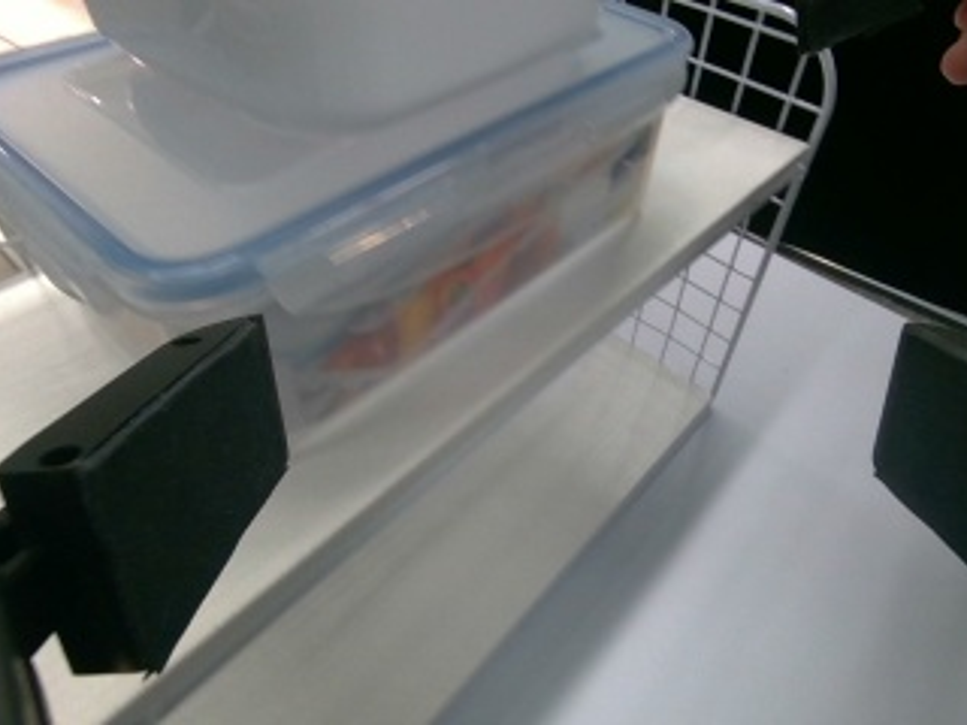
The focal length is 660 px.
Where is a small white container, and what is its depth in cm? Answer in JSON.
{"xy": [197, 215], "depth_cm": 13.2}
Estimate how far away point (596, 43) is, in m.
0.21
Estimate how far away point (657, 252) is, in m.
0.24
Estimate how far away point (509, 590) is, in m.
0.34
